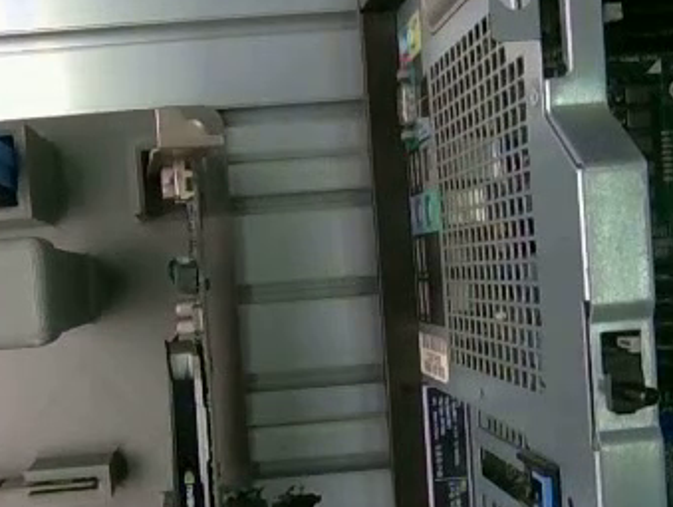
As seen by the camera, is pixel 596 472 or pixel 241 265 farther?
pixel 241 265

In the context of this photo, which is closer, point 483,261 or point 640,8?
point 483,261

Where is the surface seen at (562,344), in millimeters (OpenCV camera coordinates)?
(57, 24, 208)

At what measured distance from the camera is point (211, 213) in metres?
0.343

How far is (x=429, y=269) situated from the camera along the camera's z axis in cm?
32.1

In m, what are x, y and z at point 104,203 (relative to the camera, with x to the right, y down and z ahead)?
(-0.102, -0.022, 0.334)

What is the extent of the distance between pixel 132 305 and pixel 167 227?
0.038 metres

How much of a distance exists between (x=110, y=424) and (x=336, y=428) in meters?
0.101

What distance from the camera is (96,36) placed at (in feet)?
1.117

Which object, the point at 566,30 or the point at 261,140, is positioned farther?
the point at 261,140

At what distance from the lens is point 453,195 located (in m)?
0.289

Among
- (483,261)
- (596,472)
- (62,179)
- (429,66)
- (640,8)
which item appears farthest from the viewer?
(640,8)

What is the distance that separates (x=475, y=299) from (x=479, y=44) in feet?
0.269

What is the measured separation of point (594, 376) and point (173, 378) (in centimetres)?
13.8

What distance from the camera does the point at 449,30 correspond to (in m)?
0.281

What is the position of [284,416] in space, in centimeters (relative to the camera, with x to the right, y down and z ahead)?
(-2.4, 7.3, 35.0)

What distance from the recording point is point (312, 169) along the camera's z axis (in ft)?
1.158

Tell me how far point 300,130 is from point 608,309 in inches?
7.47

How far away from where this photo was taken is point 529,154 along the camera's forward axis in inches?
8.63

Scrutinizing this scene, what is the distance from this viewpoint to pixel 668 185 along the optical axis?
359mm

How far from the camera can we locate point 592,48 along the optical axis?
0.211 meters

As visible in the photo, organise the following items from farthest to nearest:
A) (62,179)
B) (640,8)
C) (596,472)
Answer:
(640,8) > (62,179) > (596,472)

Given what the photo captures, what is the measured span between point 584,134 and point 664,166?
0.574 feet
